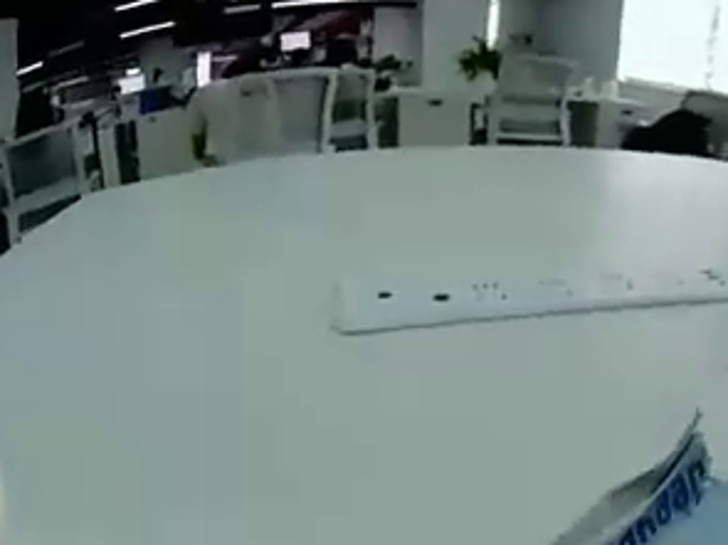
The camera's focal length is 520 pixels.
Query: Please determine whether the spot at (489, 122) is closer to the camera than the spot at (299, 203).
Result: No
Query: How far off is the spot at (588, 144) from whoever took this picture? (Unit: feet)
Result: Roughly 9.6 ft
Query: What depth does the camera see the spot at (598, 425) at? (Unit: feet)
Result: Roughly 0.6 ft
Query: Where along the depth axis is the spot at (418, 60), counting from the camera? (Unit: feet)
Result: Roughly 17.4 ft
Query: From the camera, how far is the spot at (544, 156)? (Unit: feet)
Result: Roughly 2.4 ft
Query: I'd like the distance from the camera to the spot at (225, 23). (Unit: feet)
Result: Roughly 9.3 ft
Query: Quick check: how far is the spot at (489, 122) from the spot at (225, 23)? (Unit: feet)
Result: Roughly 5.6 ft
